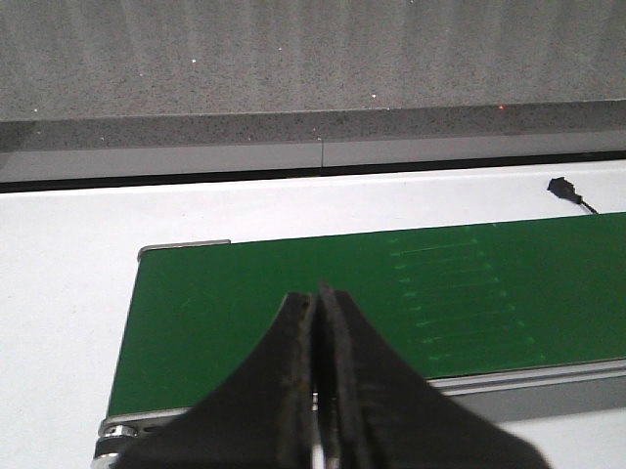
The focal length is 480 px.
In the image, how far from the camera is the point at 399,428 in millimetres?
62

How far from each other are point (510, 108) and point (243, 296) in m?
0.406

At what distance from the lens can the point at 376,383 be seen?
0.076 metres

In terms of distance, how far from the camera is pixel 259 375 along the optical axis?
78mm

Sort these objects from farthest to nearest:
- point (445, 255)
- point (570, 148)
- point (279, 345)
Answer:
1. point (570, 148)
2. point (445, 255)
3. point (279, 345)

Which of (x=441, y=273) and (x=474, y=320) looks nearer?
(x=474, y=320)

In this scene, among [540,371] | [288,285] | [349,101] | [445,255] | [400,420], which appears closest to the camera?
[400,420]

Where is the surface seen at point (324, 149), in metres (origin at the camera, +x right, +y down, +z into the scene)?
(0.013, -0.080, 0.601)

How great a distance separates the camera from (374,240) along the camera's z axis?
42.8 cm

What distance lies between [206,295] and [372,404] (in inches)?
12.84

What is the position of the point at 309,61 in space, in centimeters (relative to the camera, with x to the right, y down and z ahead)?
(-0.5, -17.8, 56.4)

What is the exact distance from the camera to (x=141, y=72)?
56.0 cm

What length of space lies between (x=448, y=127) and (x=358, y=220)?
0.167 meters

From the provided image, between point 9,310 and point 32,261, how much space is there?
0.210 ft

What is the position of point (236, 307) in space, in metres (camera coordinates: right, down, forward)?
(-0.060, 0.073, 0.371)

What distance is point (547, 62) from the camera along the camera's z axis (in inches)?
23.38

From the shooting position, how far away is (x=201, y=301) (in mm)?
375

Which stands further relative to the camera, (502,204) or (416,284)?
(502,204)

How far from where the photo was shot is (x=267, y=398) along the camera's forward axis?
70 millimetres

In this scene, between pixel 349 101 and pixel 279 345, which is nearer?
pixel 279 345

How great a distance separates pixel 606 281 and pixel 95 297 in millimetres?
453

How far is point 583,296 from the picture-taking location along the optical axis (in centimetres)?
38.0

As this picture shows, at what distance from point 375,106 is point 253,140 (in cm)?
15.1
